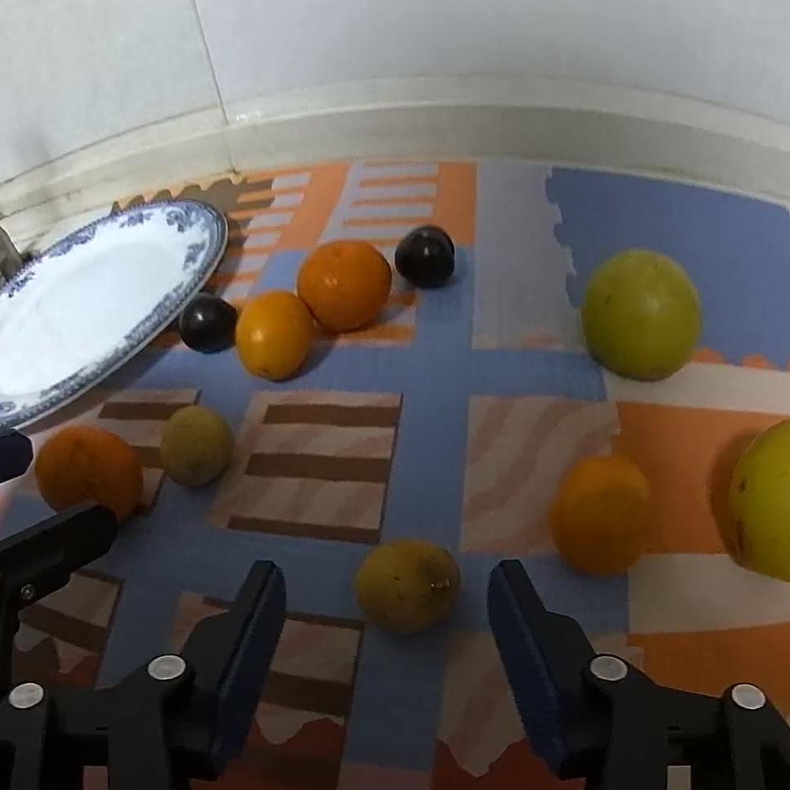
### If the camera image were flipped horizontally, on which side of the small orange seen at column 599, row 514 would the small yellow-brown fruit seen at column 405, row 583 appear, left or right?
right

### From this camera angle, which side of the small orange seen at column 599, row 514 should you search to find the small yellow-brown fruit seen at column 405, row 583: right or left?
left

